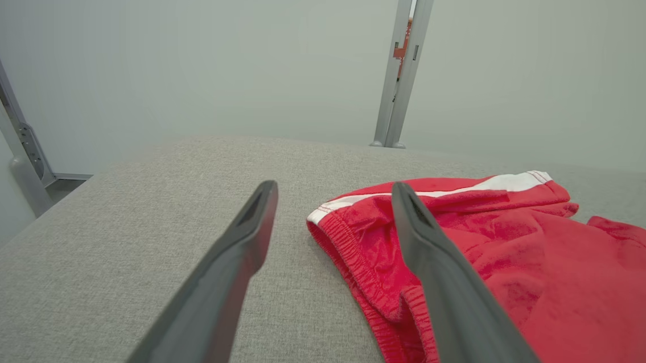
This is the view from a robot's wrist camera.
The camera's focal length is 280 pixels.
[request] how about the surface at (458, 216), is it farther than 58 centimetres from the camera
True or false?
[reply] false
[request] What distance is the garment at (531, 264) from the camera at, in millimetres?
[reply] 191
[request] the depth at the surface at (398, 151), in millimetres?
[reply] 442
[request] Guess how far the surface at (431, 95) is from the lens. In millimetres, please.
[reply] 714
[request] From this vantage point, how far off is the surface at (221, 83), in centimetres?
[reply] 70.1
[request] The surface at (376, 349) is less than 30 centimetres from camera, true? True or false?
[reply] true
